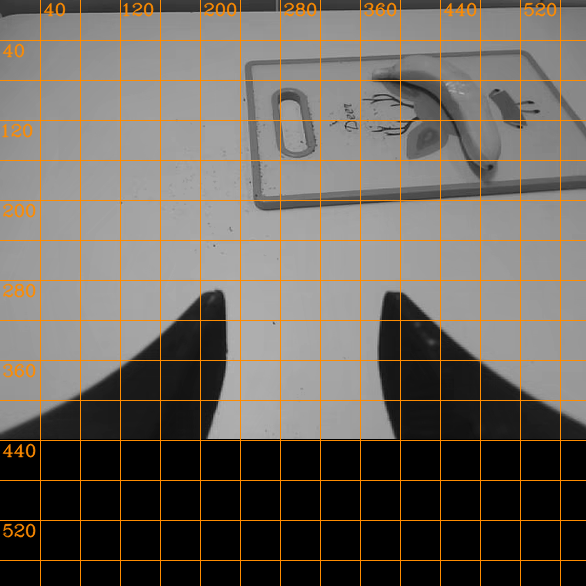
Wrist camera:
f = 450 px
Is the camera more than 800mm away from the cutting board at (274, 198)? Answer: Nope
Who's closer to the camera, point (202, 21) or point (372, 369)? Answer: Point (372, 369).
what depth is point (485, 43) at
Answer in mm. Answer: Around 580mm.
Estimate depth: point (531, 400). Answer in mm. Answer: Around 73mm.
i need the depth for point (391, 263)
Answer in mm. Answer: 381mm, roughly.
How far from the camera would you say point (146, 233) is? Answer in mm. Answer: Depth: 404mm.
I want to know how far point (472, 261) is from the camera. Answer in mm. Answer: I'd say 382mm.
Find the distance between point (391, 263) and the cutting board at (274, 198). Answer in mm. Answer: Estimated: 123mm.
